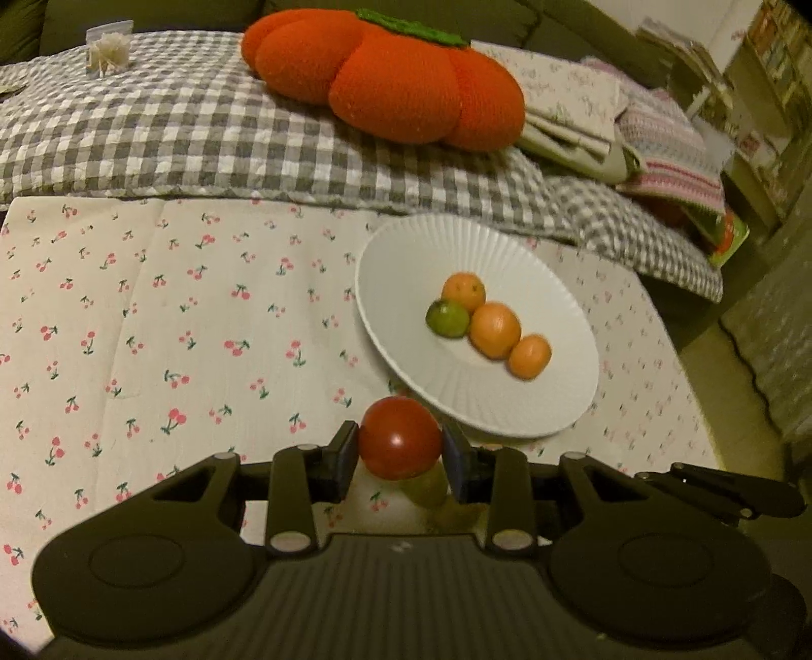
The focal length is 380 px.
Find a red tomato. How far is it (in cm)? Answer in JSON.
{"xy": [400, 438], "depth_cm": 14.0}
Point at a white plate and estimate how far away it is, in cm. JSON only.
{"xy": [406, 285], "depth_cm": 29.2}
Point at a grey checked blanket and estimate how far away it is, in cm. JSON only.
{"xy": [153, 137], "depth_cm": 25.5}
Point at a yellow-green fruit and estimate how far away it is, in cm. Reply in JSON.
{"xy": [429, 489], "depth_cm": 21.1}
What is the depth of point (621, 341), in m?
0.389
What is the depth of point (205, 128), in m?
0.276
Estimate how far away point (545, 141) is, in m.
0.523
